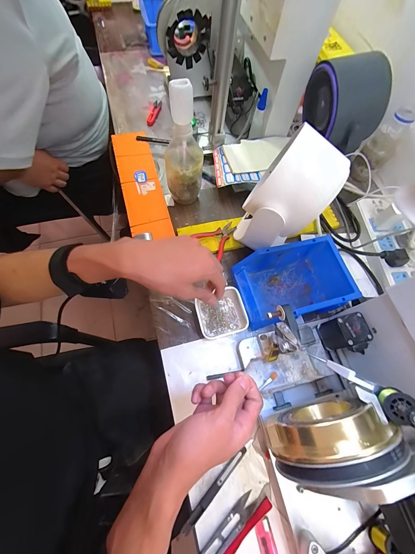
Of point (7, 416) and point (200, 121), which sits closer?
point (7, 416)

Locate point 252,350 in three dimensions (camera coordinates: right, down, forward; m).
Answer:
(0.076, 0.123, 0.391)

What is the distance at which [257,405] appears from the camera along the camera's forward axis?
10.43 inches

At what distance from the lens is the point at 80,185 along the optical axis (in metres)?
0.683

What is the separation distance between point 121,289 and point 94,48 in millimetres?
1887

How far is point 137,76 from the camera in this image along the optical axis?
78.9cm

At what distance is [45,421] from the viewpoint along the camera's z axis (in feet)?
0.996

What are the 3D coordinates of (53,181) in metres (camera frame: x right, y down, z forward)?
(-0.404, -0.249, 0.629)

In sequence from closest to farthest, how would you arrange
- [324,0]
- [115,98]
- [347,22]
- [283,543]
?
[283,543] → [324,0] → [347,22] → [115,98]

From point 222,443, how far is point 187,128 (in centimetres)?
44.4

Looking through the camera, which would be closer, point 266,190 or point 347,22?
point 266,190

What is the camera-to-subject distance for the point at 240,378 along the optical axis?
26.8 cm

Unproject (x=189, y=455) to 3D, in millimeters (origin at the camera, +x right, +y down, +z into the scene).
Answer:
(-16, 157, 203)

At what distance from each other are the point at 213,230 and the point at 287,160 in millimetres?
205

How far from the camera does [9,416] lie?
0.932 ft

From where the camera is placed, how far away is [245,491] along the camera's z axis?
32.9 cm

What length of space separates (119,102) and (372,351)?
917 millimetres

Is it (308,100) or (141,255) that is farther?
(308,100)

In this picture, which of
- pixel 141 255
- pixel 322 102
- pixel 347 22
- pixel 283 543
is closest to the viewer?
pixel 141 255

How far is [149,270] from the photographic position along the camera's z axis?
271mm

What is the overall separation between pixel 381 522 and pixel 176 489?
0.318 m

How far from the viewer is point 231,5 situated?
1.139 feet

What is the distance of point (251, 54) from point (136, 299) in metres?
0.933
